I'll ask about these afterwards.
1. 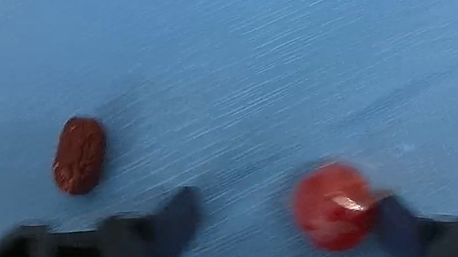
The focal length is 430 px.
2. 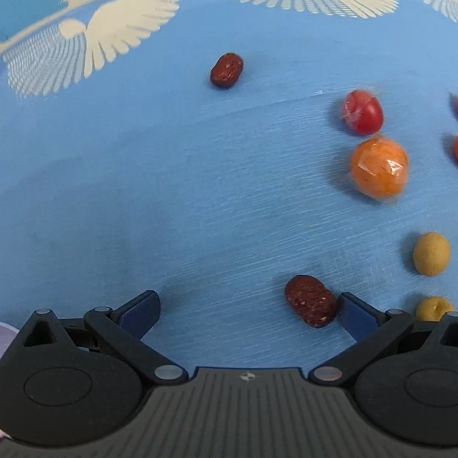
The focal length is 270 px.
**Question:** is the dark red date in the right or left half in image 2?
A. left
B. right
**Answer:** B

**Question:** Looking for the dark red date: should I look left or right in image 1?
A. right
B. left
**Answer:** B

